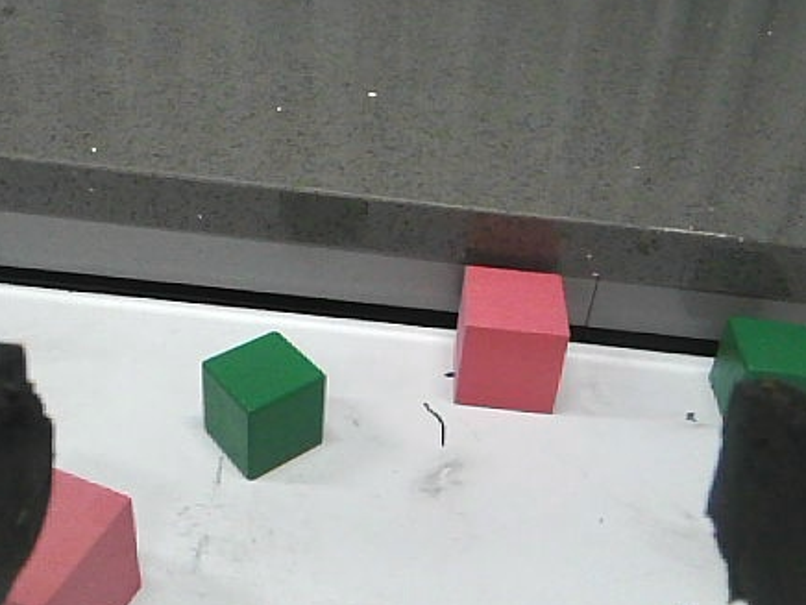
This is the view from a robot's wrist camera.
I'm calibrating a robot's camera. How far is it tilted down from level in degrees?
~37°
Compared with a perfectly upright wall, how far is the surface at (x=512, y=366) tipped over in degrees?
~1°
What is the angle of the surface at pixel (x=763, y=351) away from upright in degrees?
~88°
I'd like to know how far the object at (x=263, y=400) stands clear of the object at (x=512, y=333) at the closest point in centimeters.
~8 centimetres
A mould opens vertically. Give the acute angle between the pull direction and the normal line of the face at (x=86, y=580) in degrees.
~89°
